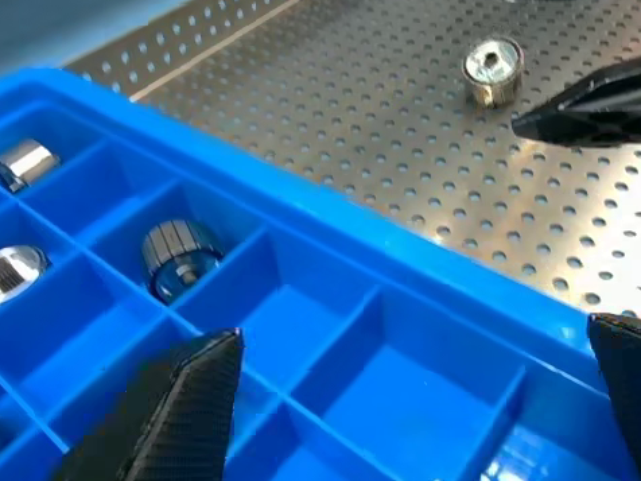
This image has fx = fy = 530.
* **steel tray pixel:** [335, 61]
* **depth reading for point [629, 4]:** 40.3 cm.
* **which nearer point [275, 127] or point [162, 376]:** Point [162, 376].
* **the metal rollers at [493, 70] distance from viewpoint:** 34.9 cm.
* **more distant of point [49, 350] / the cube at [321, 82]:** Not in frame.
